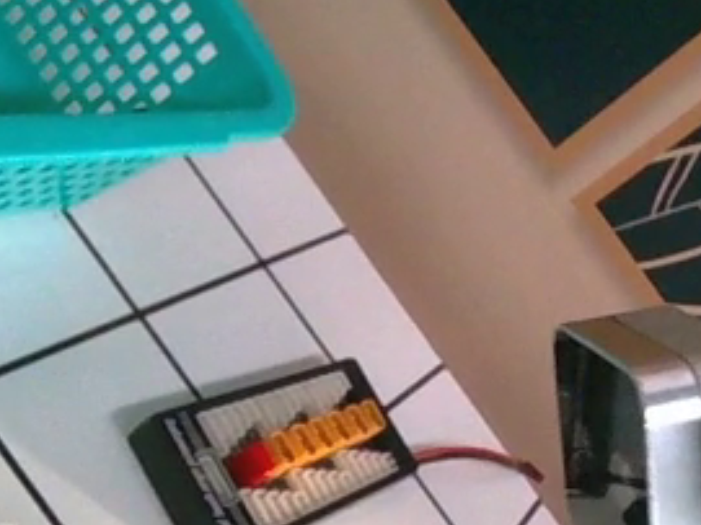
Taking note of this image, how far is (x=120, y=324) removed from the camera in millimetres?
450

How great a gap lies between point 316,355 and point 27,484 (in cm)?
19.1

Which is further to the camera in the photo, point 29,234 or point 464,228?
point 464,228

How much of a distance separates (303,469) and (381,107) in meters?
0.298

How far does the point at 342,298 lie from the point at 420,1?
0.200m

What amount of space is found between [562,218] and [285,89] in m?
0.251

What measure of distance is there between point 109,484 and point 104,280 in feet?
0.329

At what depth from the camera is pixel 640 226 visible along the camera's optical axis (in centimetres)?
61.1

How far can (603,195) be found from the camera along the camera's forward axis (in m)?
0.618

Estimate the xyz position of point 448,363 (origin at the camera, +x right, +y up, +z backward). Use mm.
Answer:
(67, -68, -682)

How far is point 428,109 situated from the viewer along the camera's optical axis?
26.02 inches

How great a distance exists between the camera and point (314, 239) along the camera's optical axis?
0.592 metres

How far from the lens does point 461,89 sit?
0.648 meters

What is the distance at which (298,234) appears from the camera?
1.918 feet

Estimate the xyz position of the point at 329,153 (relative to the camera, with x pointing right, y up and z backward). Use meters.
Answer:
(-0.012, 0.070, -0.695)

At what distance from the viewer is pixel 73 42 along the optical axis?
47.8 cm

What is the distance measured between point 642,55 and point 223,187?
0.251 metres

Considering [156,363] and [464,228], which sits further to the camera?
[464,228]

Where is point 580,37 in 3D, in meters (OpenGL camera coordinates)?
(0.136, 0.131, -0.608)

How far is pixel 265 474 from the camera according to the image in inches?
16.50
